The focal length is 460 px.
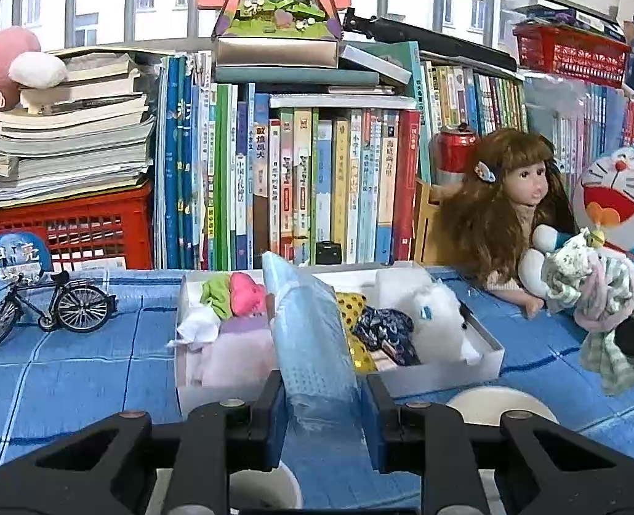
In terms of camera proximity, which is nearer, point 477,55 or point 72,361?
point 72,361

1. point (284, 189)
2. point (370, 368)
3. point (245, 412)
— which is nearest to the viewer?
point (245, 412)

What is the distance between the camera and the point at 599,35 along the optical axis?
0.62 meters

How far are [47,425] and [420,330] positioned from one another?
0.34 m

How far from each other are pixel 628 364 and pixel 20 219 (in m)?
0.60

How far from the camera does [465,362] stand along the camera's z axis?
0.39 meters

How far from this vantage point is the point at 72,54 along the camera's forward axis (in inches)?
18.21

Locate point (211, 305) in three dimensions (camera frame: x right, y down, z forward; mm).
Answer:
(-106, 47, 451)

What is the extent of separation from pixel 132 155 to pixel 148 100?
80 millimetres

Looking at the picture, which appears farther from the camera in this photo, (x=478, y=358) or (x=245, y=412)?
(x=478, y=358)

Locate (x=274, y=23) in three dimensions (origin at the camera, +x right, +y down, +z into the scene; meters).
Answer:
(-0.060, -0.324, 0.577)

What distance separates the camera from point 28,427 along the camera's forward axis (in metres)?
0.31

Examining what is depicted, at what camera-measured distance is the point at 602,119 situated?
0.68 m

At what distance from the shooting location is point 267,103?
558 mm

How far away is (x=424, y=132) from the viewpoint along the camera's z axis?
637 mm

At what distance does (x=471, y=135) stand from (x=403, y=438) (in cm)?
59.3

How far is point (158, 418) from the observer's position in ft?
1.12

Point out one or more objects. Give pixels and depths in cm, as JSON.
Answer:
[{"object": "light blue face mask", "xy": [310, 341], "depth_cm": 14.8}, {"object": "toy bicycle", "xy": [48, 317], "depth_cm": 45.0}, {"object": "doll", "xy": [507, 211], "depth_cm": 56.6}, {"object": "red crate", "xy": [24, 242], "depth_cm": 49.1}, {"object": "white tray", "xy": [485, 365], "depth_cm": 39.7}]
